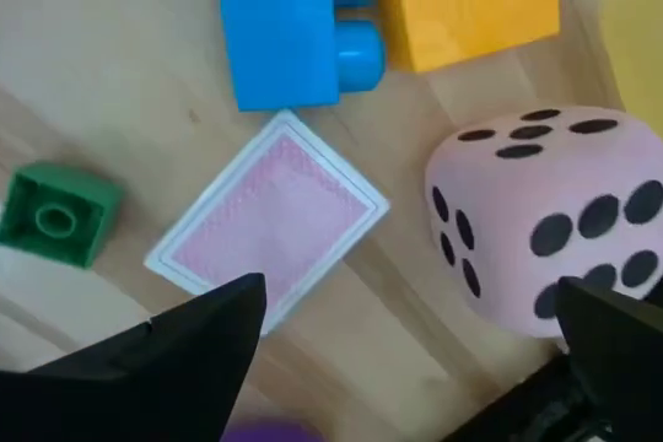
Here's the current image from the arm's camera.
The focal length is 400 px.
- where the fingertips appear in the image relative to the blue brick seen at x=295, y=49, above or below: below
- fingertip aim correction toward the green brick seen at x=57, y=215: left by 5.4 inches, up by 0.2 inches
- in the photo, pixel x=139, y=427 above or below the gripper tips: below
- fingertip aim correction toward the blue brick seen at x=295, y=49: left by 1.5 inches, up by 2.5 inches
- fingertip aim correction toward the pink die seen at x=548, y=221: right by 1.9 inches, up by 0.3 inches
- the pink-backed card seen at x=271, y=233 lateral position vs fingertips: left by 2.2 inches
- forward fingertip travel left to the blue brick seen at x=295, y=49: 2.2 inches
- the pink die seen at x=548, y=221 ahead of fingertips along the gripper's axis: 1.3 inches
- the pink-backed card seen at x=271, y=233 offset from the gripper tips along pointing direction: 2.7 inches
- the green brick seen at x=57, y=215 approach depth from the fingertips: 2.0 inches
